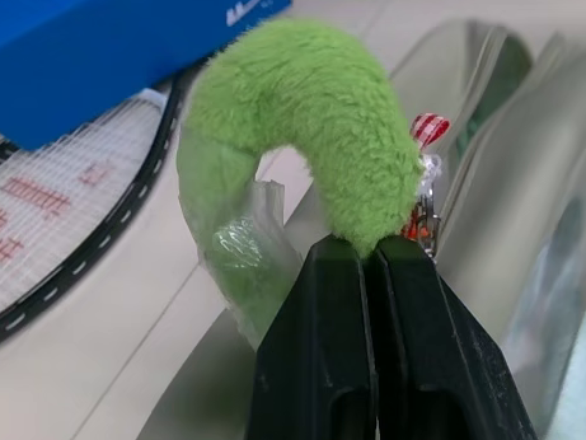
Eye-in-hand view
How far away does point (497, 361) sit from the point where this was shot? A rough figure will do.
~0.06 metres
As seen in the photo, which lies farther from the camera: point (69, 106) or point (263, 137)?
point (69, 106)
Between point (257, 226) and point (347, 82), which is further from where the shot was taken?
point (257, 226)
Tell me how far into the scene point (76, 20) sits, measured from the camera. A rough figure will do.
~0.42 metres
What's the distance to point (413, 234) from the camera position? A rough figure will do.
~0.11 metres
